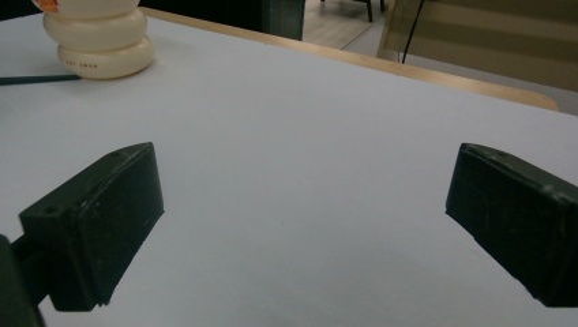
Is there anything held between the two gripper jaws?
No, nothing

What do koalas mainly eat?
Koalas mainly eat eucalyptus leaves.

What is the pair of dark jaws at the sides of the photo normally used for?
Gripping and holding objects

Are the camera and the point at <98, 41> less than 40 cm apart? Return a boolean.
true

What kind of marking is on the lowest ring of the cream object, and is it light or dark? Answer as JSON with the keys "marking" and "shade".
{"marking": "small printed characters", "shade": "dark"}

